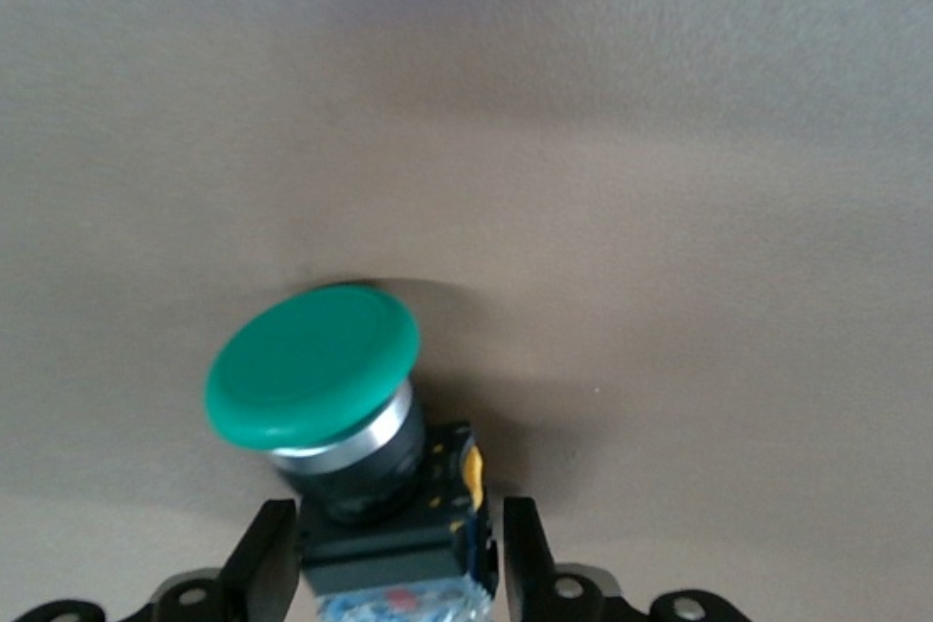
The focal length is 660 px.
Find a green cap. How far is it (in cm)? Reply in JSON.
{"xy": [318, 362], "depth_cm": 11.1}
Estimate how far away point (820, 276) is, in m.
0.12
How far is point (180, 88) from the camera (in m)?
0.11
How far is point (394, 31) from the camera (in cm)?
10.2
